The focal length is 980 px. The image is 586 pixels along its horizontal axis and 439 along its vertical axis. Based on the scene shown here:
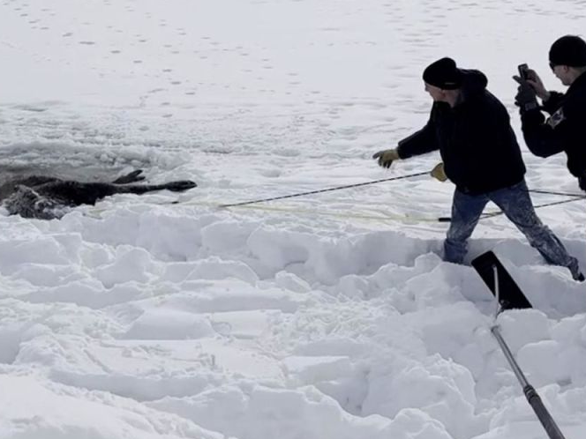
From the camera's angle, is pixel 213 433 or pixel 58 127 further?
pixel 58 127

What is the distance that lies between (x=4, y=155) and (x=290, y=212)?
353 centimetres

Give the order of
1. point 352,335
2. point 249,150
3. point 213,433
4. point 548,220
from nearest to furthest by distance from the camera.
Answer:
1. point 213,433
2. point 352,335
3. point 548,220
4. point 249,150

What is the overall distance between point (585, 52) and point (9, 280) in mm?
3626

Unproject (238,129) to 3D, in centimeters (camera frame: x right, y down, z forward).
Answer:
(-54, -91, 980)

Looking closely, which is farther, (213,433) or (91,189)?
(91,189)

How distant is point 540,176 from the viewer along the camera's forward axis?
25.7ft

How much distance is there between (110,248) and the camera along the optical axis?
6482mm

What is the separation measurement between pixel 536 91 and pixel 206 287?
230cm

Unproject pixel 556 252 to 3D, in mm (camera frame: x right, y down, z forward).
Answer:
(1587, 201, 5806)

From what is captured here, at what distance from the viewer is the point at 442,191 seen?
7648mm

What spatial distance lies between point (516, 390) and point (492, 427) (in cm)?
36

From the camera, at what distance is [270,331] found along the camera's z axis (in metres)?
5.44

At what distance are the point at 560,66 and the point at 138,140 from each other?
541 centimetres

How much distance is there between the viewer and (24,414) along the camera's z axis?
4.01m

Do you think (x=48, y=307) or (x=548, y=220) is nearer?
(x=48, y=307)

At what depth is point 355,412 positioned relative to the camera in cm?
476

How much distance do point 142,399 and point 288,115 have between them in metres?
5.82

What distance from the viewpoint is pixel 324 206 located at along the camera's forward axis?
7309mm

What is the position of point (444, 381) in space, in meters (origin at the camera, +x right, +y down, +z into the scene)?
(0.74, 0.79, 4.75)

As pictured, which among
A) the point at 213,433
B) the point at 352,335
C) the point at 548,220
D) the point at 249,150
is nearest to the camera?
the point at 213,433

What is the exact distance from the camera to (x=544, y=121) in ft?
16.4

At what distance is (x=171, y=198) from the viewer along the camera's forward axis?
761cm
